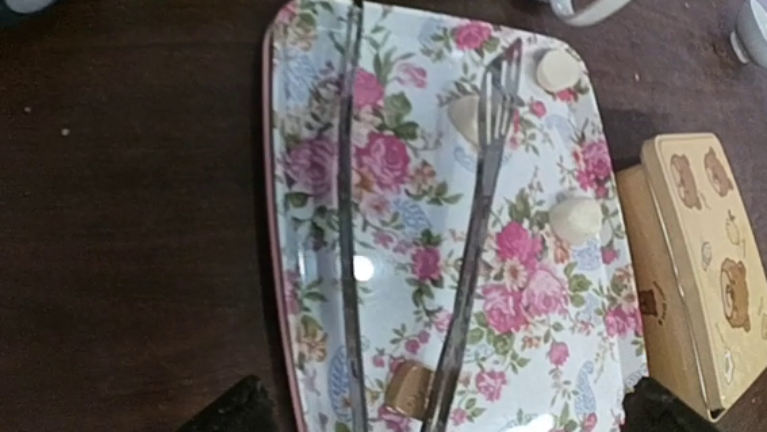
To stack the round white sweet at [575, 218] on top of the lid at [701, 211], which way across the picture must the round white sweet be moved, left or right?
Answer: right
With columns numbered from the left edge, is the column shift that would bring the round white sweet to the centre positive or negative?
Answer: negative
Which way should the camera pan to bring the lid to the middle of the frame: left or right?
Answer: right
